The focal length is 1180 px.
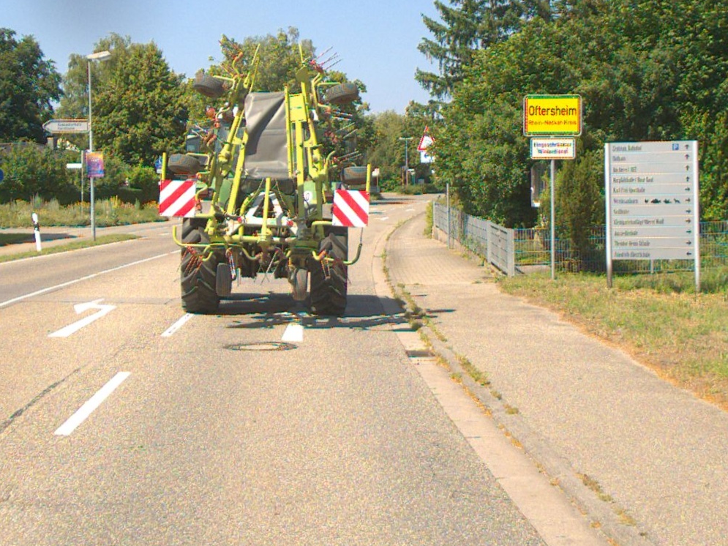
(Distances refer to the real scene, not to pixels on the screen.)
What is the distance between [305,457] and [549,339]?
6219 millimetres

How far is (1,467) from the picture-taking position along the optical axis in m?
6.94

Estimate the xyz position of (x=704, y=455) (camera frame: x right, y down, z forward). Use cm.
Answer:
(202, 103, 721)

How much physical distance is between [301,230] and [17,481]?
8052 millimetres

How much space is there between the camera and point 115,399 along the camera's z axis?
30.6 feet

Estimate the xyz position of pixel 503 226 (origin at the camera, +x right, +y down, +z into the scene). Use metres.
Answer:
(3.10, -1.00, 26.57)

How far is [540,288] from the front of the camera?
743 inches

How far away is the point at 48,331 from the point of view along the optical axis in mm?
13955

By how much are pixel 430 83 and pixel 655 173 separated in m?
49.6

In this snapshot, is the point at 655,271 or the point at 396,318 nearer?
the point at 396,318

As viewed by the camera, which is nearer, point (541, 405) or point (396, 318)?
point (541, 405)

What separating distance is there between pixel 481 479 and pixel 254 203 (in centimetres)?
896

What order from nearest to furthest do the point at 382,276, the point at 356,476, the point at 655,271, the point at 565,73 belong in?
the point at 356,476
the point at 655,271
the point at 382,276
the point at 565,73

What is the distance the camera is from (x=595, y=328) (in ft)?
45.1

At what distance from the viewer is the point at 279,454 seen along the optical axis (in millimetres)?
7419

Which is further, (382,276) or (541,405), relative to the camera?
(382,276)

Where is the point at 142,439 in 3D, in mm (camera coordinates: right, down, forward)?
(-1464, 1049, 7811)

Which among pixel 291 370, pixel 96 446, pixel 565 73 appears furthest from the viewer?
pixel 565 73

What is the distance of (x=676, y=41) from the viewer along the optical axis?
25726 millimetres

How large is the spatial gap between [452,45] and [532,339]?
55.7 m

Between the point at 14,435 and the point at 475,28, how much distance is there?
61746 millimetres

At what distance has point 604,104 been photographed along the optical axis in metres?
25.3

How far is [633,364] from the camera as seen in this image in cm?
1092
